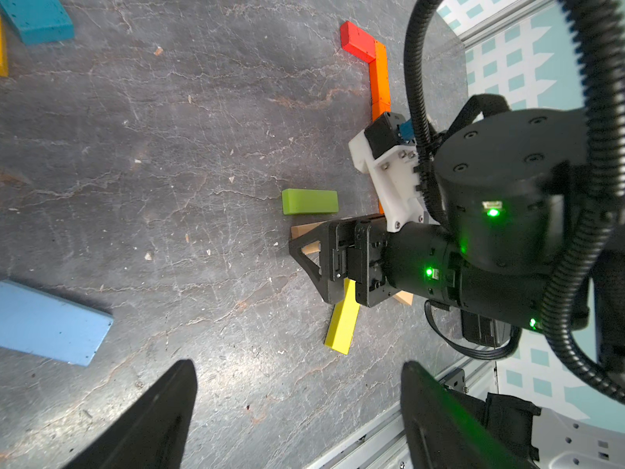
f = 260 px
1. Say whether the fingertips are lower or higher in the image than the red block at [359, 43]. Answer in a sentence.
In the image, the fingertips appear lower than the red block at [359, 43].
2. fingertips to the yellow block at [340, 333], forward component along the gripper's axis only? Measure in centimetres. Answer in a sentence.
The forward offset of the yellow block at [340, 333] from the gripper's fingertips along the approach axis is 15.5 centimetres.
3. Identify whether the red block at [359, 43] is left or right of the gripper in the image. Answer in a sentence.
To grasp the red block at [359, 43], the jaws have to slide right.
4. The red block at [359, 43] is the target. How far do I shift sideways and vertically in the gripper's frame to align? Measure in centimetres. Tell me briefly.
Go 8.9 centimetres right and 13.8 centimetres up.
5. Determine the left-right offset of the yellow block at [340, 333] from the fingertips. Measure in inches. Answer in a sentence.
The side-to-side move that centers the gripper on the yellow block at [340, 333] is 2.1 inches right.
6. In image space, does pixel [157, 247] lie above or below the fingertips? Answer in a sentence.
In the image, pixel [157, 247] is above the fingertips.
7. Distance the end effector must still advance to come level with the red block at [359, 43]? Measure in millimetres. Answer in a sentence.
For the fingertips to be even with the red block at [359, 43], the arm must advance 373 millimetres.
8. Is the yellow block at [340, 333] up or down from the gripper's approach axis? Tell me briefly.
The gripper should go down.
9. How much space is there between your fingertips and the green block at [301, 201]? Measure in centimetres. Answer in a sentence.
The distance from the fingertips to the green block at [301, 201] is 20.2 centimetres.
